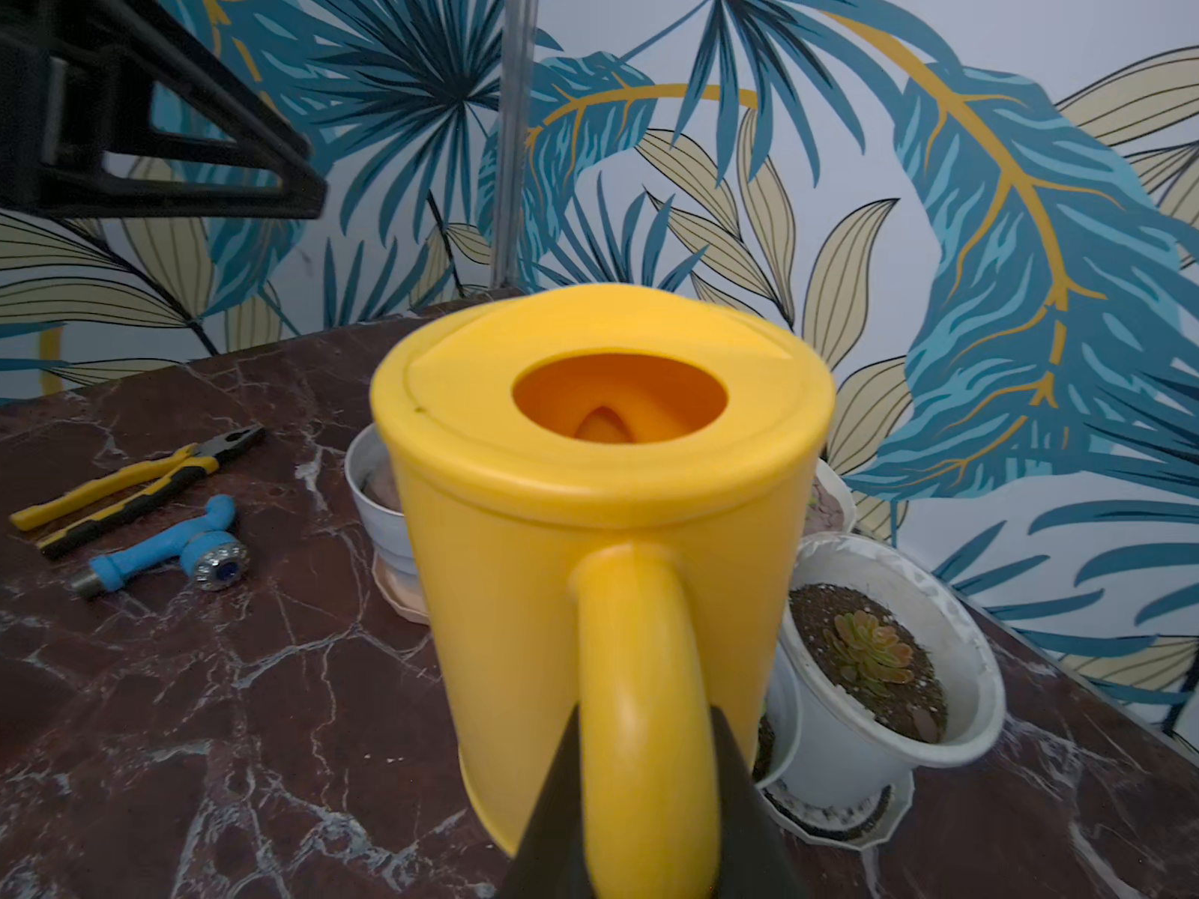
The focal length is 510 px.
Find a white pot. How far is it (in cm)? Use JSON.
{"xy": [784, 697], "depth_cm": 34.5}
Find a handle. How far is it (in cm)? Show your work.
Pixel: (649, 757)
Edge pixels: (580, 724), (708, 719)
Apparent size = √((708 − 580)² + (724 − 719)²) = 128 px
True size ≈ 1.5 cm
Distance = focal length × true size / apparent size = 510 × 1.5 / 128 = 6.0 cm
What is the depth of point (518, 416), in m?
0.086
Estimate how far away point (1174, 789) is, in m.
0.499
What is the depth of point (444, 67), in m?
0.693
